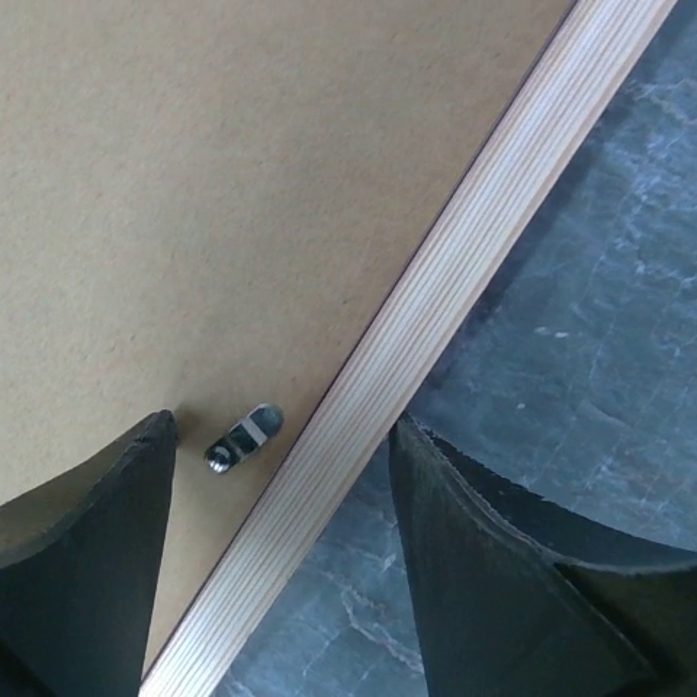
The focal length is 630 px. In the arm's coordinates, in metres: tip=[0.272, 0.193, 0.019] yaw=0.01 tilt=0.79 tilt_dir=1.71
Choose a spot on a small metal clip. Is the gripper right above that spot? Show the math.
Small metal clip: pixel (251, 431)
Where the gripper would land: (284, 417)
Offset right in the image ≈ -0.008 m
Offset up in the image ≈ -0.004 m
Image right, in the arm's axes = (cos(yaw), sin(yaw)) = (cos(0.01), sin(0.01)) = (1.000, 0.010)
Image up, in the arm's axes = (-sin(yaw), cos(yaw)) = (-0.010, 1.000)
Move = offset right × image right + offset up × image up = -0.008 × (1.000, 0.010) + (-0.004) × (-0.010, 1.000) = (-0.008, -0.004) m
Target = tip + move = (0.272, 0.193) + (-0.008, -0.004) = (0.264, 0.189) m
Length of the move = √((-0.008)² + (-0.004)²) = 0.009 m
Lined up (within 0.02 m)? 0.009 < 0.02, so yes
